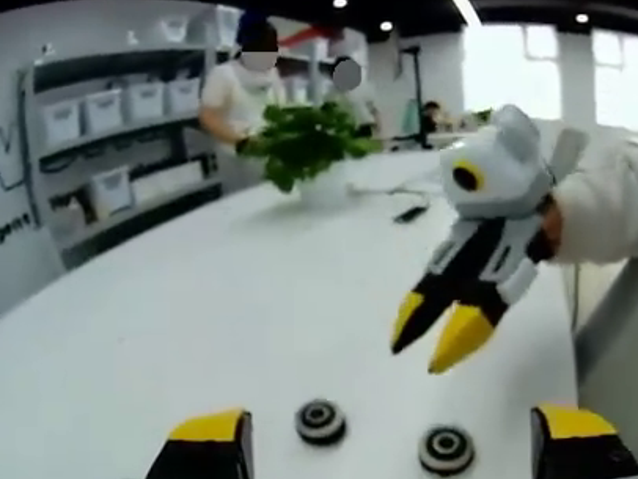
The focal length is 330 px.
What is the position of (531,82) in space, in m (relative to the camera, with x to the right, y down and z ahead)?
(3.070, -2.480, 3.899)

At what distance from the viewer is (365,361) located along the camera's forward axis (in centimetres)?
33.2

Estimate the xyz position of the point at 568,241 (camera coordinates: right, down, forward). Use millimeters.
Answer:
(221, -1, 240)

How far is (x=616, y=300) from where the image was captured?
0.774 feet

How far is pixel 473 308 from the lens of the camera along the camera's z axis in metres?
0.195

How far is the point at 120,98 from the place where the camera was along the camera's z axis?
1.806 metres

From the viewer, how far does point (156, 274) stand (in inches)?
26.80

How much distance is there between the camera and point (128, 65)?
6.451 feet

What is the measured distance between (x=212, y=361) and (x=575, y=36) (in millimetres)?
5832

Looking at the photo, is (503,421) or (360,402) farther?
(360,402)

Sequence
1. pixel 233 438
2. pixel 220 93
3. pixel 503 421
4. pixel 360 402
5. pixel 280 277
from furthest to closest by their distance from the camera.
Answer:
pixel 220 93 > pixel 280 277 > pixel 360 402 > pixel 503 421 > pixel 233 438

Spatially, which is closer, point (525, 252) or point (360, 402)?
point (525, 252)

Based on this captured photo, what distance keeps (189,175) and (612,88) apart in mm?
5638

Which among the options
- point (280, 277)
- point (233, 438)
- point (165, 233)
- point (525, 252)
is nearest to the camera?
point (233, 438)

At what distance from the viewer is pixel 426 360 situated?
0.314 metres

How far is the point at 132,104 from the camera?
1.844 meters

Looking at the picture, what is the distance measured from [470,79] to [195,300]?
5319 millimetres

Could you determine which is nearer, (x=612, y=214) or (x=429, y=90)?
(x=612, y=214)

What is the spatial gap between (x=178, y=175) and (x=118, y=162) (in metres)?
0.551

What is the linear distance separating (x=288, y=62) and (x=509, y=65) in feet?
11.058

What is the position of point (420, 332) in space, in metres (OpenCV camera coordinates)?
(0.075, 0.070, 0.237)

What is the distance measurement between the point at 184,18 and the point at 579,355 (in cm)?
294.6

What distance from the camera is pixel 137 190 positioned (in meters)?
2.233
